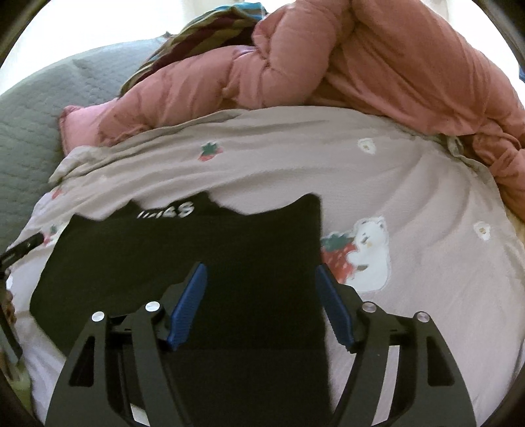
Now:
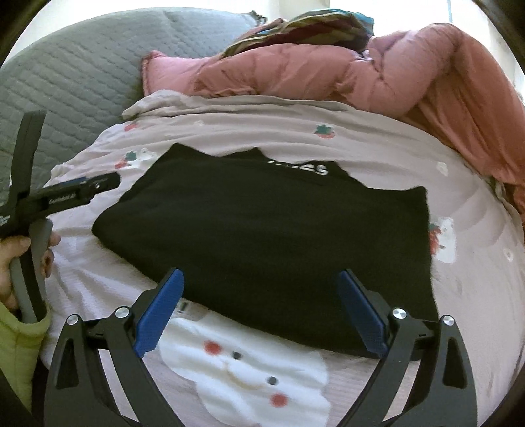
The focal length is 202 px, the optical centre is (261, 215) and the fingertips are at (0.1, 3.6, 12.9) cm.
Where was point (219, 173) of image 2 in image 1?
[102, 241]
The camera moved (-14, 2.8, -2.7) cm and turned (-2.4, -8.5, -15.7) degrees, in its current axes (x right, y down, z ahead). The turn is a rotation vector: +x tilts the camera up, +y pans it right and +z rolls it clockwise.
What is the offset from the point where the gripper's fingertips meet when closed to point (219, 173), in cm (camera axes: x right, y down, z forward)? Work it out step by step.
In image 1: (102, 241)
Lens distortion: too large to triangulate
Depth ≈ 28.6 cm
Right of the camera ≈ -6.1 cm
Down from the camera ≈ -6.1 cm
From the fingertips = (right, down, depth) − fingertips = (-6.1, -6.1, 28.6) − (0.1, 3.6, 12.9) = (-6.2, -9.7, 15.7) cm
Between the fingers? no
